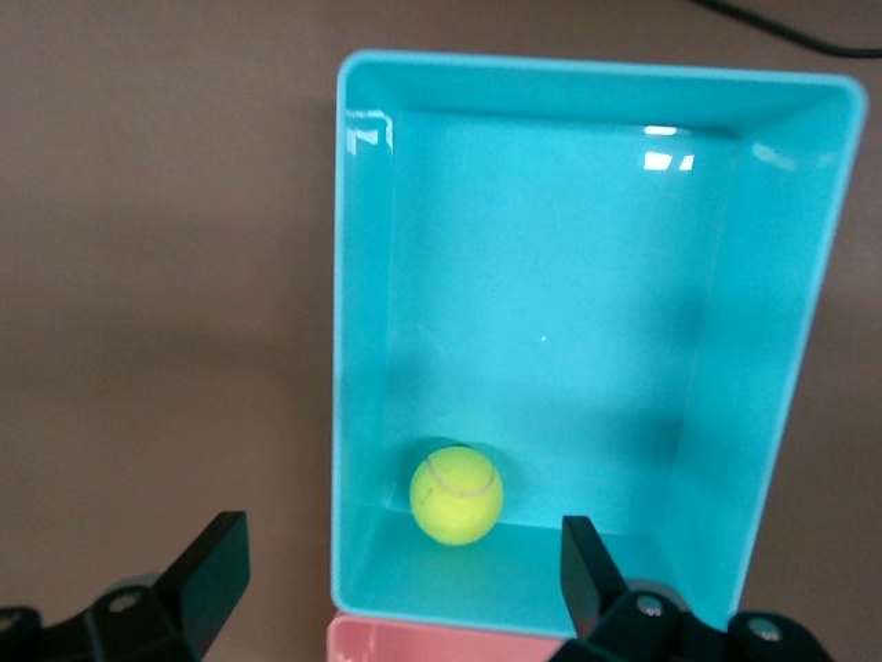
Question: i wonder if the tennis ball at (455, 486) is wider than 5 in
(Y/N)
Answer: N

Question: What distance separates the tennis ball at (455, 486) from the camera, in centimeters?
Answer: approximately 35.3 cm

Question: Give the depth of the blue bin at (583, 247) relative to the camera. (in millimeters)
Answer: approximately 356 mm

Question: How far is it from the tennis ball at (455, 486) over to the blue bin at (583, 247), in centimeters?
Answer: approximately 18.0 cm

